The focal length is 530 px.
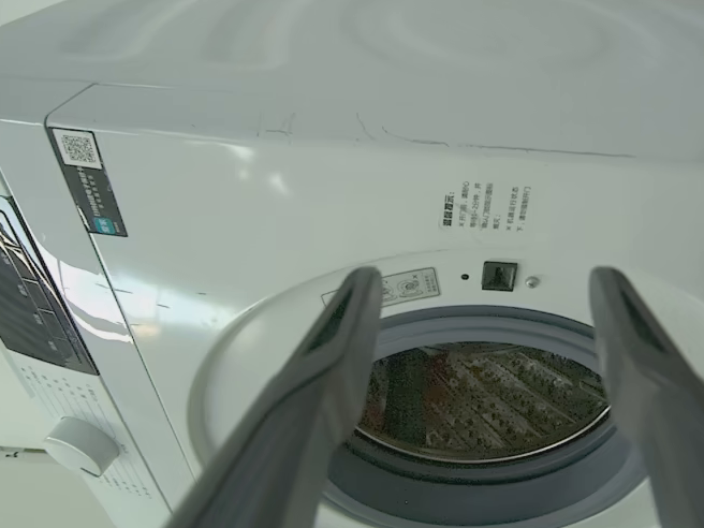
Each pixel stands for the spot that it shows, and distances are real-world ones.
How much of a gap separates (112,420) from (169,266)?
193 millimetres

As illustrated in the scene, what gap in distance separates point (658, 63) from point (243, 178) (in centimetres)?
33.5

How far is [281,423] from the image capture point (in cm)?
8.0

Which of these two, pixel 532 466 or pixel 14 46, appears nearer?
pixel 14 46

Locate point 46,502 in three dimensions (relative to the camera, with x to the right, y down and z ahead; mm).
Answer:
(-701, 558, 1404)

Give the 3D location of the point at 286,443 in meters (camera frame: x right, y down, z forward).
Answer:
(-0.009, 0.025, 0.078)

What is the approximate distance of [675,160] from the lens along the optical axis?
0.251m

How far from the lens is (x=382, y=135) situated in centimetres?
28.0

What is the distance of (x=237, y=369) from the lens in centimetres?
43.0

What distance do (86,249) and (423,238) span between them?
0.204 metres

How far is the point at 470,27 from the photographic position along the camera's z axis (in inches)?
18.15

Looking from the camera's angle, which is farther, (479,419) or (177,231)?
(479,419)

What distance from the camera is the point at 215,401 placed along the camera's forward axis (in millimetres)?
459

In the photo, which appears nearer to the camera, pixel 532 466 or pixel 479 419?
pixel 532 466

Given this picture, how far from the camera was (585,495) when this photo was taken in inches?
19.75

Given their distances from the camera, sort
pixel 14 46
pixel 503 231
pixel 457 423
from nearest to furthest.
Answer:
pixel 503 231 → pixel 14 46 → pixel 457 423

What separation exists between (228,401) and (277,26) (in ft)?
0.999

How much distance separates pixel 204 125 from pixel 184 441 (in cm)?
28.9

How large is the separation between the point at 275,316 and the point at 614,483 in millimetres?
363

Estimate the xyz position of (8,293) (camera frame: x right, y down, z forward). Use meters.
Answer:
(-0.226, 0.019, 0.408)

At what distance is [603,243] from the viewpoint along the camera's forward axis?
0.284m

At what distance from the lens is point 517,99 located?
0.318 meters

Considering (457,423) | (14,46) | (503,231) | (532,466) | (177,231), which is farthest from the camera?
(457,423)
